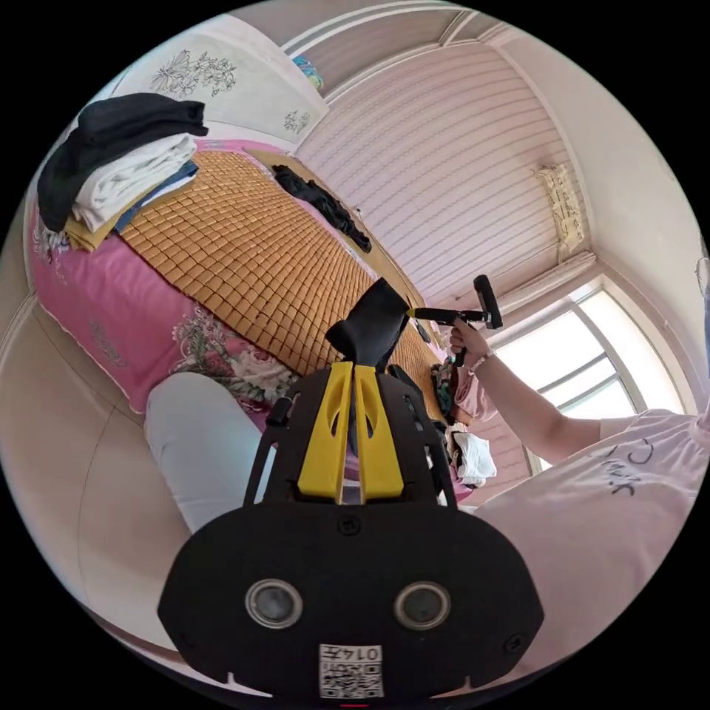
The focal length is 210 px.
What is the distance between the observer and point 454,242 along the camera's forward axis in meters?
2.163

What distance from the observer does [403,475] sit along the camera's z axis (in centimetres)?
6.5

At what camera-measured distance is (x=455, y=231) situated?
2.060 metres

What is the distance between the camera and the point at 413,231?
84.37 inches

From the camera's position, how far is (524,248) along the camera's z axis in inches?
78.21

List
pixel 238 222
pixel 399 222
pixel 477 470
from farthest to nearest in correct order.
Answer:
pixel 399 222 > pixel 477 470 > pixel 238 222

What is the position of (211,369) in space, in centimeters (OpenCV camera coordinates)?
(-28.6, 1.4, 34.6)

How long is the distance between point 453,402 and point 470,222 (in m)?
2.189

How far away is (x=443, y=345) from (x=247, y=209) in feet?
6.612

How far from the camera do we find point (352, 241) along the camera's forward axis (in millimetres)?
1417

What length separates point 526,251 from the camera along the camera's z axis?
2013 millimetres

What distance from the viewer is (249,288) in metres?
0.478

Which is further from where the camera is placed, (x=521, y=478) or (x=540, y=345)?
(x=540, y=345)

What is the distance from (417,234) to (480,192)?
0.944 m

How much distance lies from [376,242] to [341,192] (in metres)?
0.721

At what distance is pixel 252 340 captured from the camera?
0.427 m

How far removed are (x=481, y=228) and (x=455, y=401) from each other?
223.6cm

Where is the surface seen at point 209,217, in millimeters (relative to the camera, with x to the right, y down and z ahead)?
(-454, -440, 443)

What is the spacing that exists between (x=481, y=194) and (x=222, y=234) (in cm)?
263.9

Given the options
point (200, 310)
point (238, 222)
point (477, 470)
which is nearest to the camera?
point (200, 310)

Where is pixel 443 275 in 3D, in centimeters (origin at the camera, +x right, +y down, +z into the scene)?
(111.2, -114.4, 250.2)

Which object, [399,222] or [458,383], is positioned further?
[399,222]
